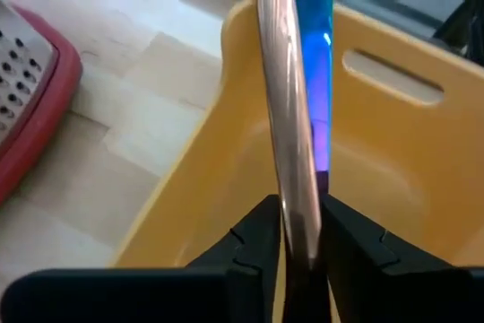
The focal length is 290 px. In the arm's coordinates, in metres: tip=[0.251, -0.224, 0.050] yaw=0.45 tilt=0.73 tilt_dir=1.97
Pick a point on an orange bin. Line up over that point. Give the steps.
Orange bin: pixel (449, 165)
Where the gripper would land: (306, 210)
Error right in the image ≈ 0.079 m
Error up in the image ≈ 0.030 m
Image right, in the arm's axes = (cos(yaw), sin(yaw)) = (cos(0.45), sin(0.45)) = (0.900, 0.435)
Image up, in the arm's axes = (-sin(yaw), cos(yaw)) = (-0.435, 0.900)
Move = error right · image right + error up · image up = 0.079 · (0.900, 0.435) + 0.030 · (-0.435, 0.900) = (0.058, 0.061) m
Goal = tip + move = (0.251, -0.224) + (0.058, 0.061) = (0.309, -0.163) m
Distance to move = √(0.058² + 0.061²) = 0.084 m
Lined up before moving (within 0.02 m)? 0.084 ≥ 0.02, so no
